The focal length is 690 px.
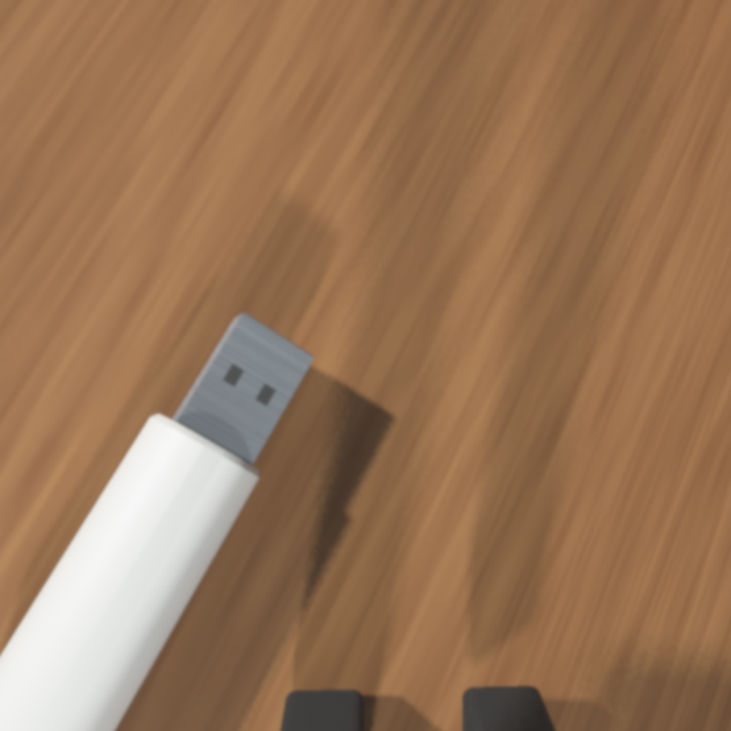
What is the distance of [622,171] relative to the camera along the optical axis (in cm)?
9.3

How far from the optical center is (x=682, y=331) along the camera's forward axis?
0.10m

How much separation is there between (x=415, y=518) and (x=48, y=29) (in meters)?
0.06

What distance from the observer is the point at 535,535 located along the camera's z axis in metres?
0.09

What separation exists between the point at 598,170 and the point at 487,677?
6.6 cm

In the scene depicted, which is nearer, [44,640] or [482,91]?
[44,640]

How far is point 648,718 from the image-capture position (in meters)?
0.09

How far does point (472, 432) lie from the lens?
0.08 metres

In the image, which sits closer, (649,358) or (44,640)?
(44,640)

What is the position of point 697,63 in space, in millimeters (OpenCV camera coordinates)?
(48, -43, 99)

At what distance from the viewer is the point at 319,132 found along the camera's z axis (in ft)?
0.26

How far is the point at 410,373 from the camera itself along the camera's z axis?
80 millimetres

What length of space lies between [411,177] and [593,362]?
3.4 centimetres

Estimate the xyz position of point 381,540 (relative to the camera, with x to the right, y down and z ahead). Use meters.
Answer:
(0.002, 0.020, 0.078)

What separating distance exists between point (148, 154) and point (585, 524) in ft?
0.22

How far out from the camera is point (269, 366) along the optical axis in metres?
0.07
